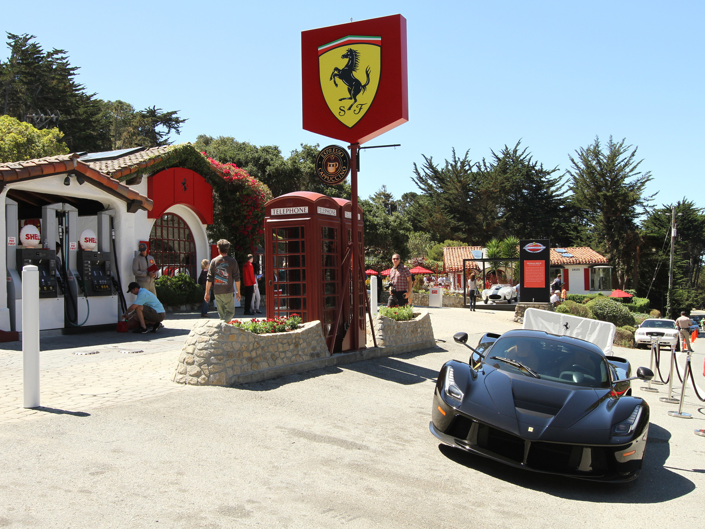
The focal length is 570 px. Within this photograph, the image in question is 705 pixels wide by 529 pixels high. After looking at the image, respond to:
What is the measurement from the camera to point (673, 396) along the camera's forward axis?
10055mm

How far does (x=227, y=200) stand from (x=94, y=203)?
7388 millimetres

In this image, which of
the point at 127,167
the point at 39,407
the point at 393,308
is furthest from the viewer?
the point at 127,167

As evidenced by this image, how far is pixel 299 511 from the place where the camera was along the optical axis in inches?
154

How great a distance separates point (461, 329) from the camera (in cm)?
1727

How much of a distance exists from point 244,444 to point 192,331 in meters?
2.39

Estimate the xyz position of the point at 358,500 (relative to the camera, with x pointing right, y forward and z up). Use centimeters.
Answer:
(4, 420, -175)

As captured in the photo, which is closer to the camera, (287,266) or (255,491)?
(255,491)

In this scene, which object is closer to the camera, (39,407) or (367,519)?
(367,519)

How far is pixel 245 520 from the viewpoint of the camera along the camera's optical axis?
3.69 meters

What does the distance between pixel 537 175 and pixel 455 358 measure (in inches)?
2214

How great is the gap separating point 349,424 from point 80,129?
44.1 meters

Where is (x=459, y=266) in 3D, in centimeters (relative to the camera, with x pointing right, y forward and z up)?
(790, 4184, -17)

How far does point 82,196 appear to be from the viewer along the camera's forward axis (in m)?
12.0

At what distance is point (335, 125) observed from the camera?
1018 centimetres

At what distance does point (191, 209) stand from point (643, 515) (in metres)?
16.7

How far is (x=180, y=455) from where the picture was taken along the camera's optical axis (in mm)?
4737

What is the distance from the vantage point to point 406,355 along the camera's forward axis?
11.2 metres

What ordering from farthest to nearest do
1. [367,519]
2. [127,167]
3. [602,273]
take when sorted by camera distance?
[602,273] → [127,167] → [367,519]

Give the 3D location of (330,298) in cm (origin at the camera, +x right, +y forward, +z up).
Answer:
(-37, 977, -59)

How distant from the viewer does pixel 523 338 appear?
6577 mm

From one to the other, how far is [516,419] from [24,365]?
4.83m

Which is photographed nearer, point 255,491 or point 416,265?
point 255,491
